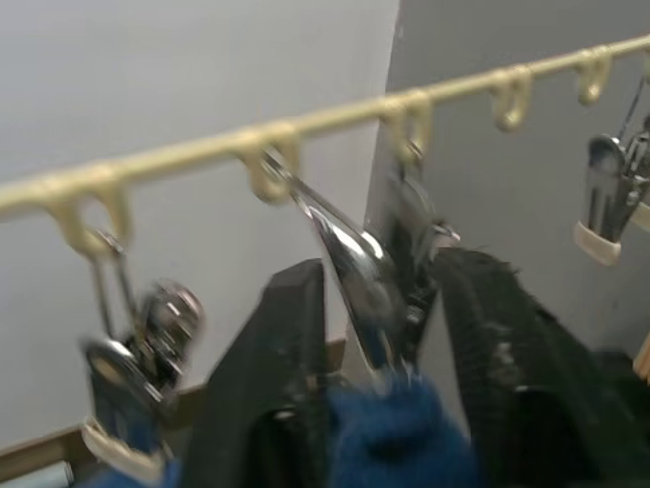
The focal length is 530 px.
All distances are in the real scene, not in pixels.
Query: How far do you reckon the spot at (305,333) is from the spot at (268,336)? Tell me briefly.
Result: 0.6 cm or so.
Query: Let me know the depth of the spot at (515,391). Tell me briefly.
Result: Close to 6.6 cm.
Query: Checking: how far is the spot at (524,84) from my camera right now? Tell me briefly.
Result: About 15.6 cm from the camera.
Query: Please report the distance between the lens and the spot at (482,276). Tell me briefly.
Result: Maybe 8.8 cm.
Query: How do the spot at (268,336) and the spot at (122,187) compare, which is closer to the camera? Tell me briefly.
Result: The spot at (268,336), it seems.
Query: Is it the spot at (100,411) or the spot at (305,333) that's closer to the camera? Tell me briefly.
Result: The spot at (305,333) is nearer.
